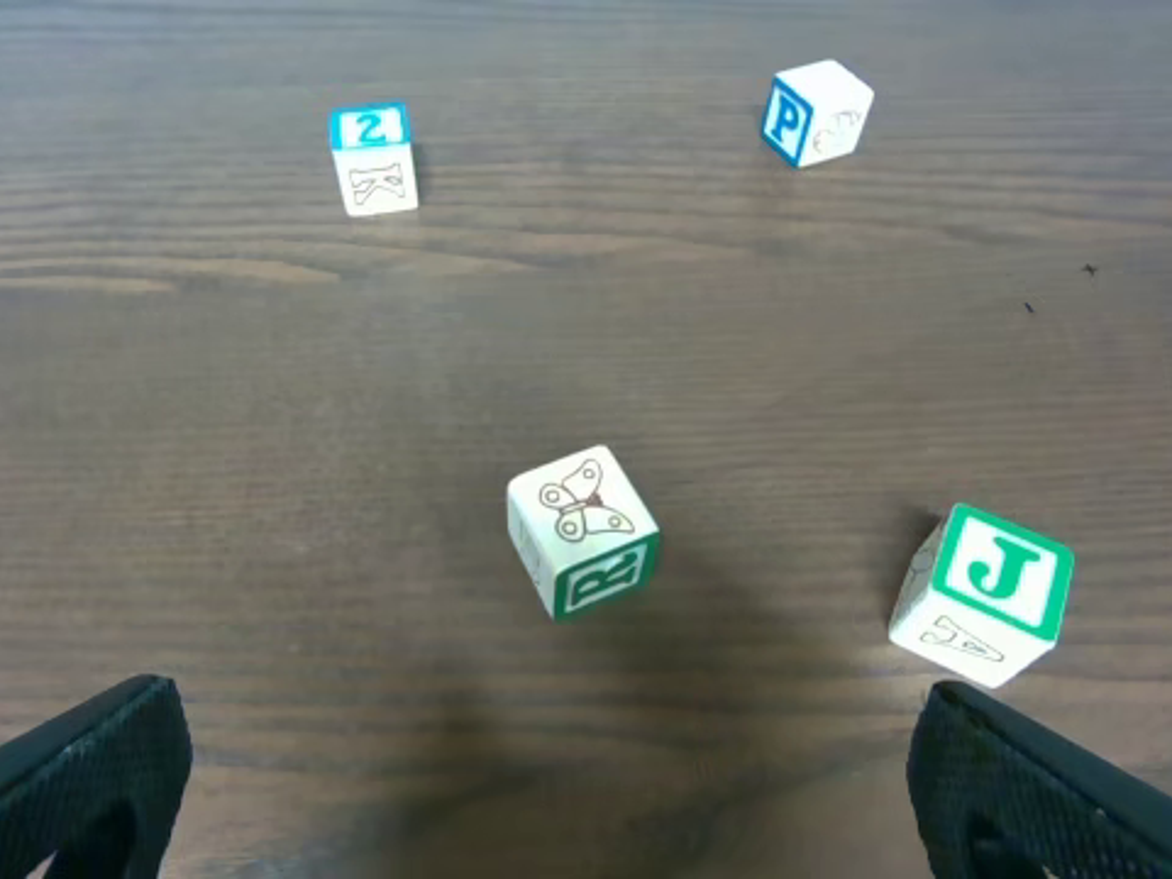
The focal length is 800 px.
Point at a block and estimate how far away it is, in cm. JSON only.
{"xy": [582, 526], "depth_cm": 19.9}
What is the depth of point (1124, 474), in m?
0.25
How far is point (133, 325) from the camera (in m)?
0.28
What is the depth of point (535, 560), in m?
0.21
